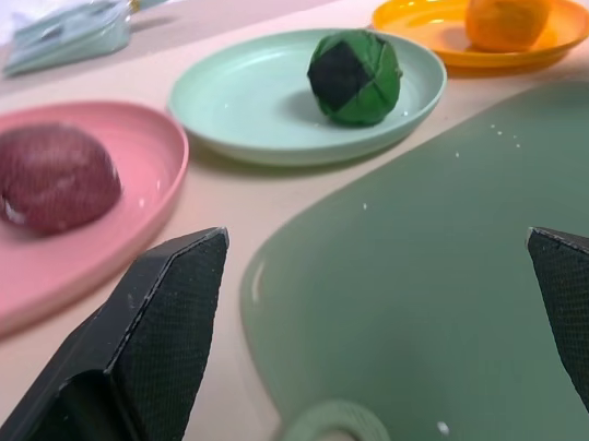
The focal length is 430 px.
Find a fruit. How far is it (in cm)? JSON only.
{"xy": [509, 7], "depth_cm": 33.2}
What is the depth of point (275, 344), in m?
0.16
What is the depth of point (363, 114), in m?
0.28
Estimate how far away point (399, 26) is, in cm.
41.3
